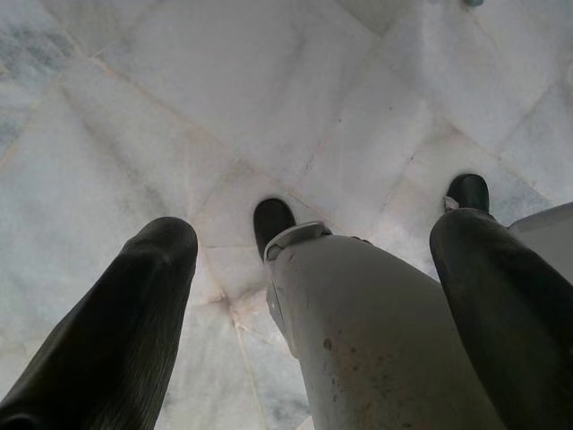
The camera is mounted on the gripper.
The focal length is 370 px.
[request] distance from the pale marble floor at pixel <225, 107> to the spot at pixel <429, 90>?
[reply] 0.323 meters
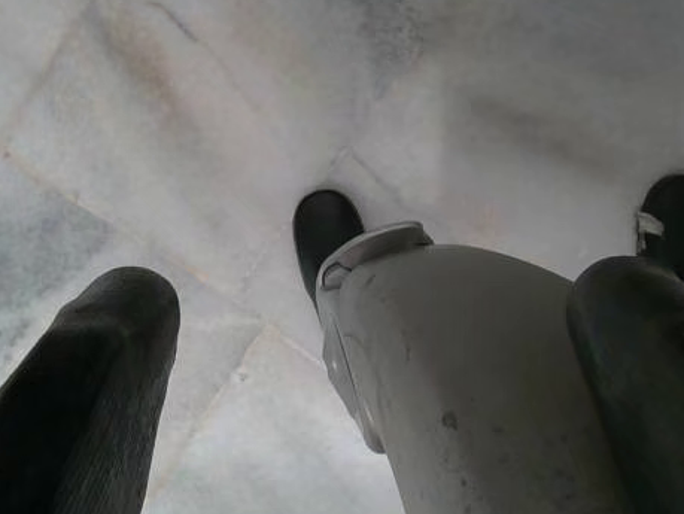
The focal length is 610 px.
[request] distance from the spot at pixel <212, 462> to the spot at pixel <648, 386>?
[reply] 0.590 meters
